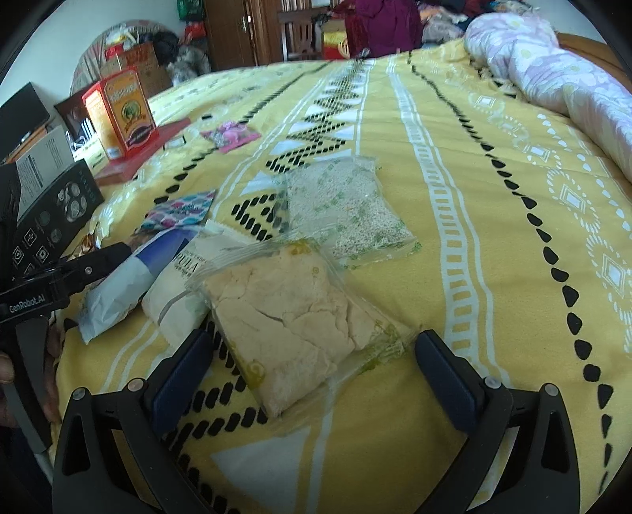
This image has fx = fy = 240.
What's the depth of the cream packet at pixel (x=177, y=292) in this frame? I need it in cm. Digits only.
11.1
What's the depth of the pale cracked pastry at pixel (x=292, y=312) in this frame? I need it in cm. Digits only.
9.8
What's the depth of the grain bag at pixel (x=347, y=205) in this frame? I need it in cm. Digits only.
14.0
What's the depth of pixel (x=109, y=242) in this frame? I need it in cm. Digits only.
16.4
What's the depth of pixel (x=441, y=429) in this frame? I need it in cm. Digits only.
6.9
What's the depth of pixel (x=262, y=402) in this frame? I need it in cm. Digits only.
8.1
what depth is pixel (x=198, y=310) at
I need it in cm. Digits only.
10.5
